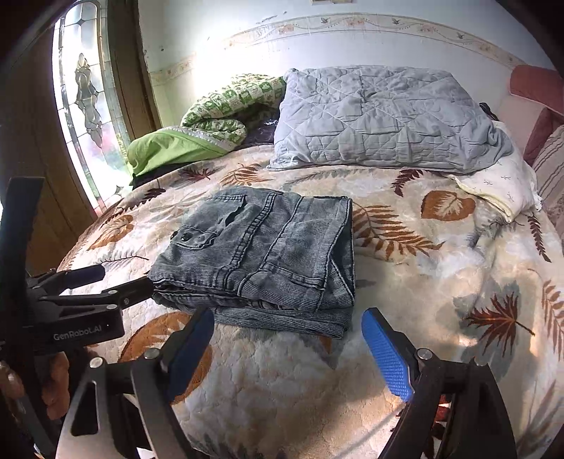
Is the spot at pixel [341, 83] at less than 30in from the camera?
yes
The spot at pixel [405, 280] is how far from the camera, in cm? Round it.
around 22cm
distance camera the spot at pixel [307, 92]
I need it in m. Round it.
around 0.50m
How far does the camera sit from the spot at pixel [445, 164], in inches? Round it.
around 15in
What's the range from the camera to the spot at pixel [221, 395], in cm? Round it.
around 15cm
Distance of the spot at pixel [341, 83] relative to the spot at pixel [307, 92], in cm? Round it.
around 10cm
